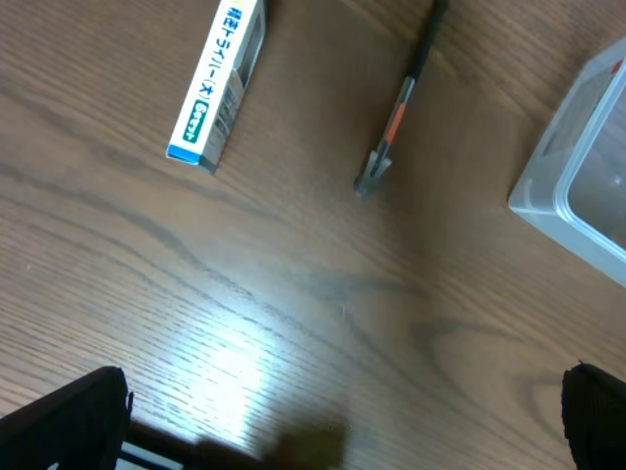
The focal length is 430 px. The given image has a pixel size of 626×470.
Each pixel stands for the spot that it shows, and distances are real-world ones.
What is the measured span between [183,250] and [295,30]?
203mm

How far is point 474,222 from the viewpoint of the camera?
365 mm

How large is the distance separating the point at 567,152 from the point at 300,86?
0.215 metres

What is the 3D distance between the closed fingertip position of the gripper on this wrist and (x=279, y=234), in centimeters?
27.0

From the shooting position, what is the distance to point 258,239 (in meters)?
0.359

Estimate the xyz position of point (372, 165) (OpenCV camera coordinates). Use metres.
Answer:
(0.045, -0.052, 0.315)

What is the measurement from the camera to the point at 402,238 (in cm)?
36.3

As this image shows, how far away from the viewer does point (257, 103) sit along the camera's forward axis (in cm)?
35.6

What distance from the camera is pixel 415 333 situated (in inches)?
14.41

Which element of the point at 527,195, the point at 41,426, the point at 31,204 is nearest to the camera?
the point at 41,426

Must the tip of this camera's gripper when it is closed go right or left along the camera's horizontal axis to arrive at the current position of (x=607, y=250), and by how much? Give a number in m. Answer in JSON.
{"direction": "right", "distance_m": 0.203}

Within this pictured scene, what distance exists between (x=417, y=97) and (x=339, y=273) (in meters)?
0.167

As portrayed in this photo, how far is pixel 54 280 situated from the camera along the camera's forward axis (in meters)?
0.355

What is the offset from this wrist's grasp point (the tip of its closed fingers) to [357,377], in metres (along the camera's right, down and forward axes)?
(0.031, 0.090, 0.271)

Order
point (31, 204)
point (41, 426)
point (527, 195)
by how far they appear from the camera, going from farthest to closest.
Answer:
point (31, 204)
point (527, 195)
point (41, 426)

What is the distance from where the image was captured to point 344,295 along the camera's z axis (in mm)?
363

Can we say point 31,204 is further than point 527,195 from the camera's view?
Yes

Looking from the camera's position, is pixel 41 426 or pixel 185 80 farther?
pixel 185 80

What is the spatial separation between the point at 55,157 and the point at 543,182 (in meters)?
0.381

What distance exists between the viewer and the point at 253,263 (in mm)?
360

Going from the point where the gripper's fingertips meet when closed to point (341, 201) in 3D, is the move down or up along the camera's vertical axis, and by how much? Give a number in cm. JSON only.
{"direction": "up", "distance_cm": 6.2}

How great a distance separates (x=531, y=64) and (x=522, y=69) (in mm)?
10

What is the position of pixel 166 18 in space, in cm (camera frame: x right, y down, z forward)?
(-11.6, -17.3, 35.1)

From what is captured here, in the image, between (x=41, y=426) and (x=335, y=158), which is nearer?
(x=41, y=426)

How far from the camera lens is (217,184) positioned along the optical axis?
0.357 metres

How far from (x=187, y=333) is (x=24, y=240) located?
144 millimetres

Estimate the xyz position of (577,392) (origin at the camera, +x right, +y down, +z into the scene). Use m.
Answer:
(0.057, 0.034, 0.085)
